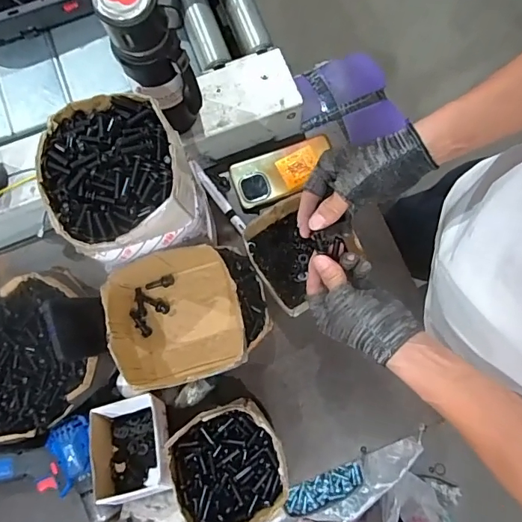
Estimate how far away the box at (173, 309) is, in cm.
56.3
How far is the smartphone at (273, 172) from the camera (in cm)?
71.2
